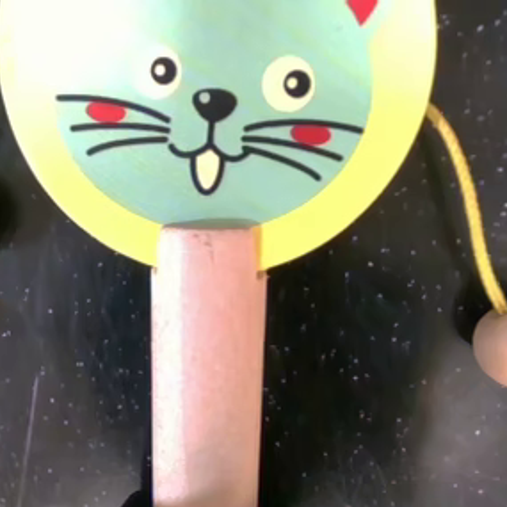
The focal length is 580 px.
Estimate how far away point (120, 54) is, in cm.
7.2
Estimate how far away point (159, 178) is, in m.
0.076
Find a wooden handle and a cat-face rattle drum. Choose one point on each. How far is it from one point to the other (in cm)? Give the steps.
Wooden handle: at (207, 287), depth ~ 7.6 cm
Cat-face rattle drum: at (219, 116), depth ~ 7.4 cm
Offset in the image plane ~ 2.2 cm
Depth offset = 7.6 - 7.4 = 0.2 cm
Distance = sqrt(offset in the image plane**2 + depth offset**2) = sqrt(2.2**2 + 0.2**2) = 2.2 cm
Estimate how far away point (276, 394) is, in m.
0.097
